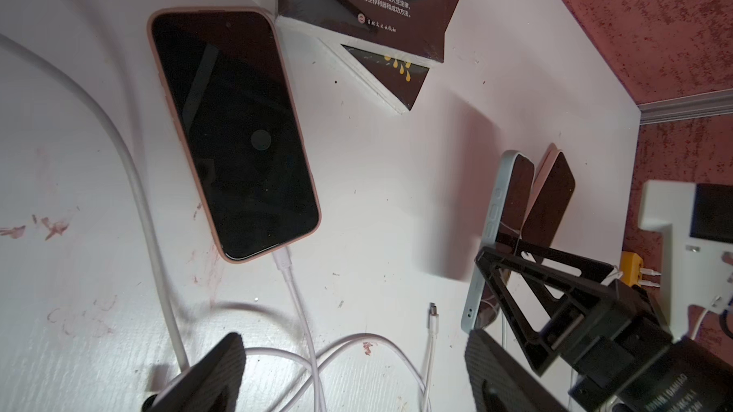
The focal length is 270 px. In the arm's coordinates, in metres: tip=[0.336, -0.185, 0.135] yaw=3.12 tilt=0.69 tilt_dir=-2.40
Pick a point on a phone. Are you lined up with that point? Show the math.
Phone: pixel (216, 47)
Going straight down, the gripper lands at: (272, 261)
Error right in the picture ≈ -0.036 m
Error up in the picture ≈ 0.132 m
Picture right, in the arm's axes = (cos(yaw), sin(yaw)) = (cos(3.12), sin(3.12)) = (-1.000, 0.022)
Picture up, in the arm's axes = (-sin(yaw), cos(yaw)) = (-0.022, -1.000)
Move = error right × picture right + error up × picture up = -0.036 × (-1.000, 0.022) + 0.132 × (-0.022, -1.000) = (0.033, -0.133) m
Goal = tip + move = (0.336, -0.185) + (0.033, -0.133) = (0.369, -0.318) m
Distance to move = √(0.033² + (-0.133)²) = 0.137 m
Lined up (within 0.02 m)? 0.137 ≥ 0.02, so no
